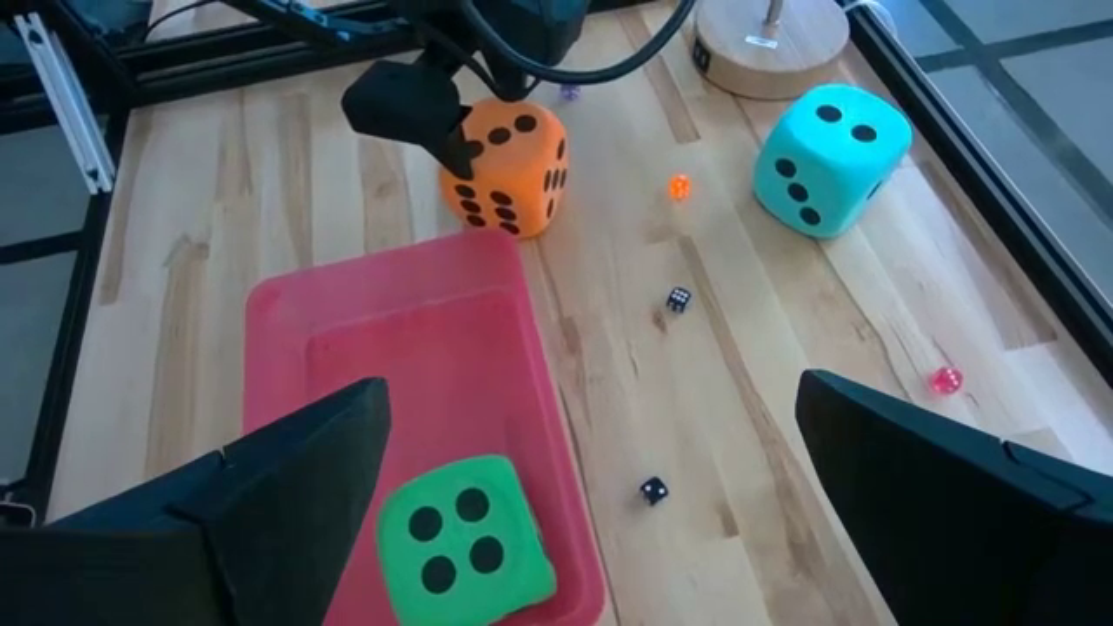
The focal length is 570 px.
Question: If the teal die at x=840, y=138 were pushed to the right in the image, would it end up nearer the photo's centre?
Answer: no

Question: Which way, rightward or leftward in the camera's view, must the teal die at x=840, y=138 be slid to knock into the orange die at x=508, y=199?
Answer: leftward

